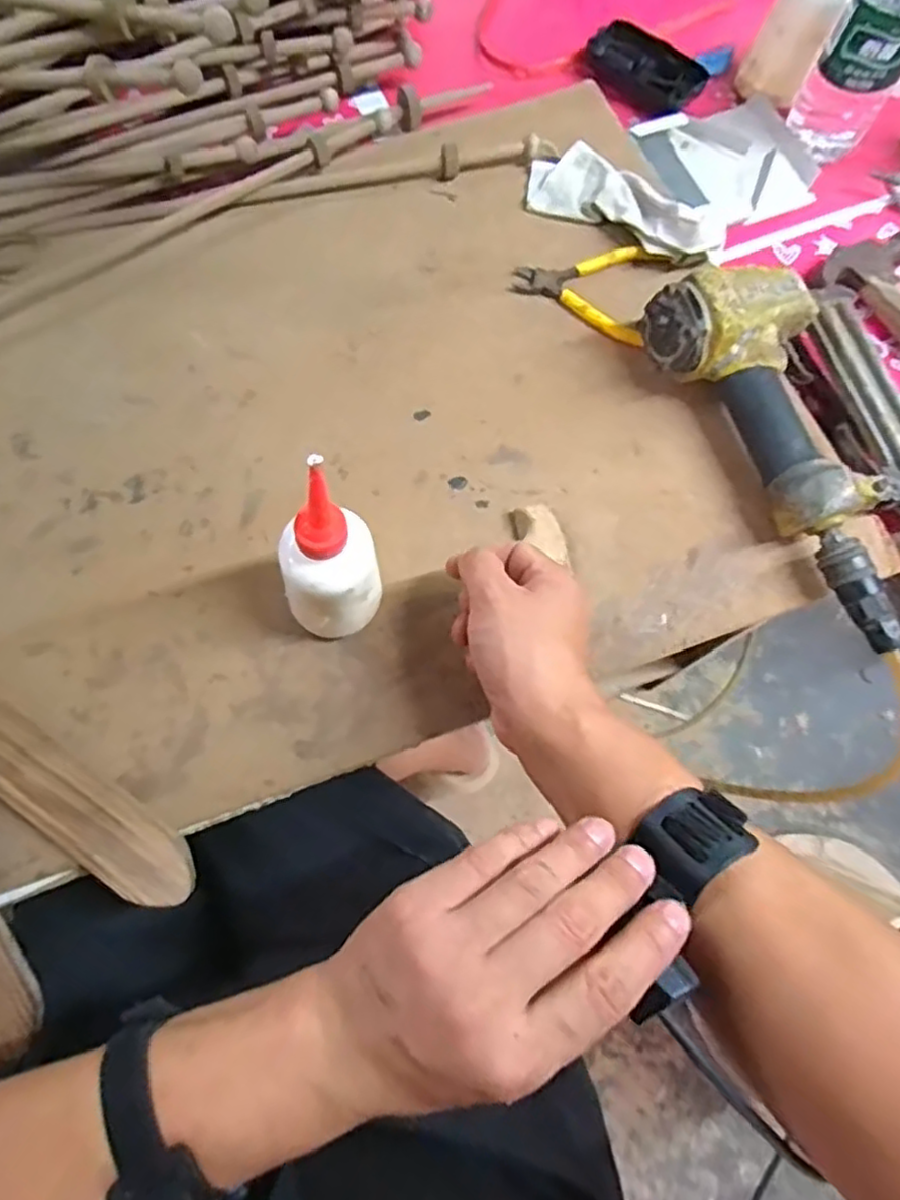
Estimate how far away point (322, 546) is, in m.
0.38
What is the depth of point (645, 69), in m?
0.61
